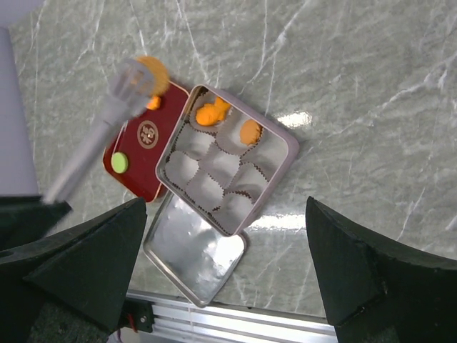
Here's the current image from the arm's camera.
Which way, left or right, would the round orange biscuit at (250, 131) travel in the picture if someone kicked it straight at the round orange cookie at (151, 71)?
left
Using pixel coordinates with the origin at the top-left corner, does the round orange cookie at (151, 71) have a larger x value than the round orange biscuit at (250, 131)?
no
